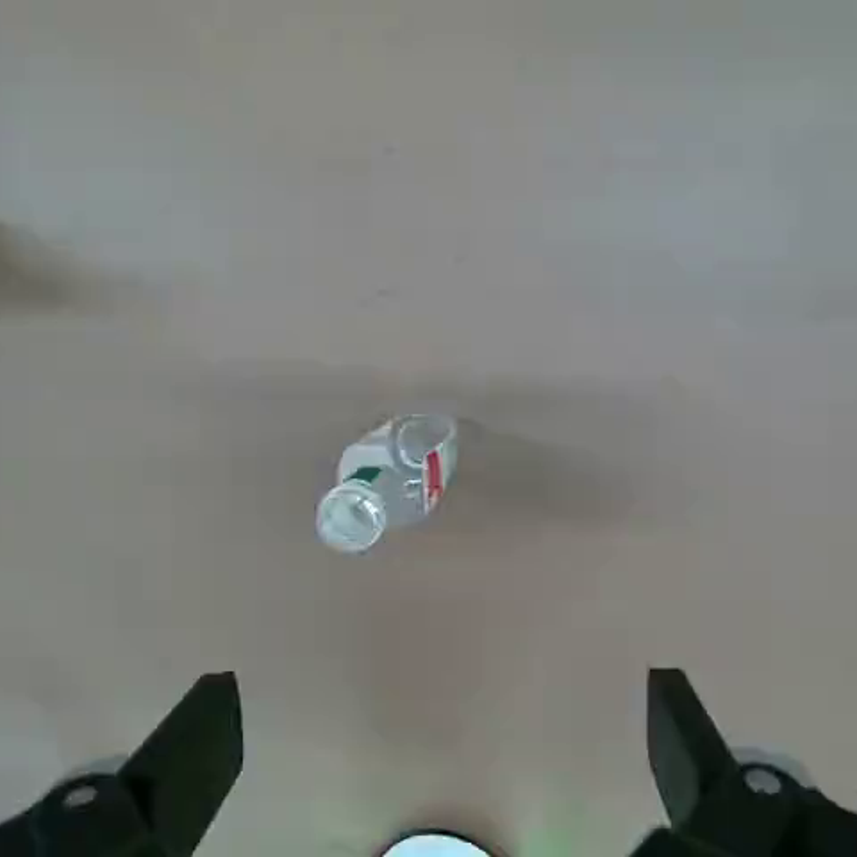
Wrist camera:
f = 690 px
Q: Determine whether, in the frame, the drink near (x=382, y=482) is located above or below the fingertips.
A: above
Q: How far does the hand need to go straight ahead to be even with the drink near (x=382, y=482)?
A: 29.2cm
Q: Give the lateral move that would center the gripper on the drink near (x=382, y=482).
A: 6.0cm left
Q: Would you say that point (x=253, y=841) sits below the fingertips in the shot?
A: yes
